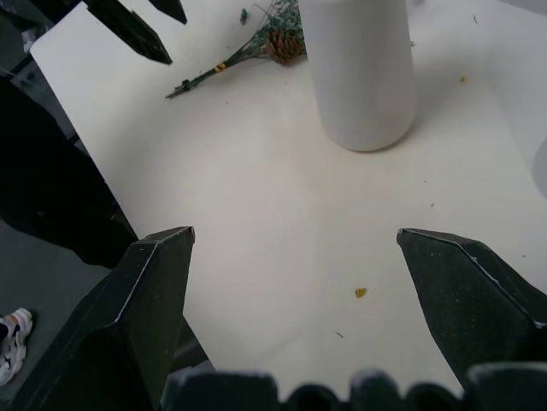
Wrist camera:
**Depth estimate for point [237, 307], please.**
275 millimeters.

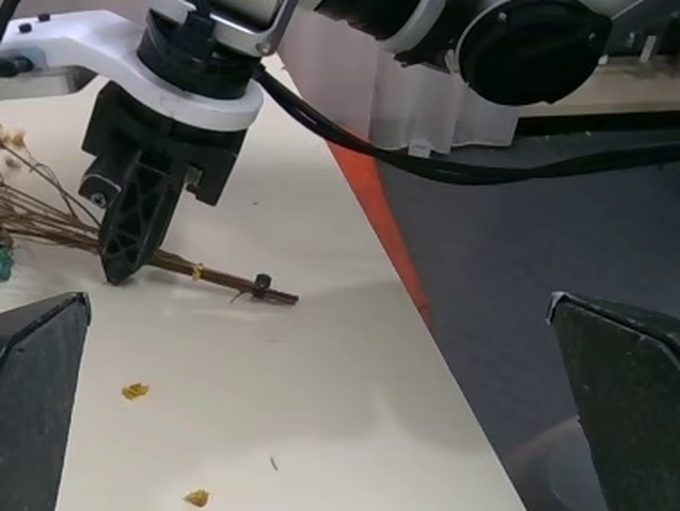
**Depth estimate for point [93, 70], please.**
286 millimeters.

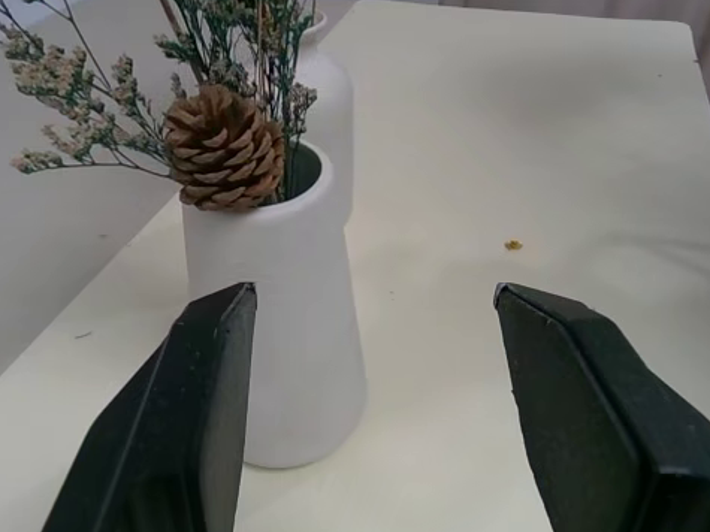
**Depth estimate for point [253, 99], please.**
176 millimeters.

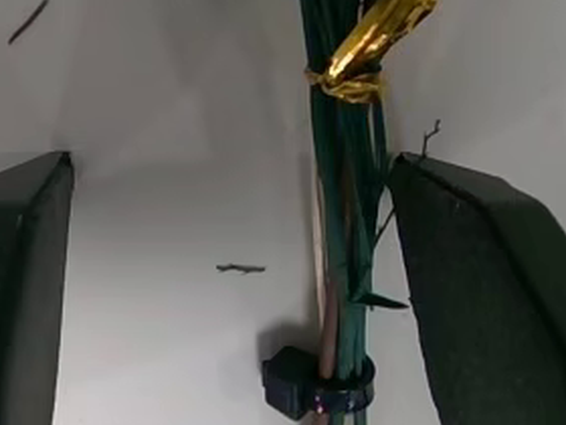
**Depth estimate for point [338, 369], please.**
120 millimeters.

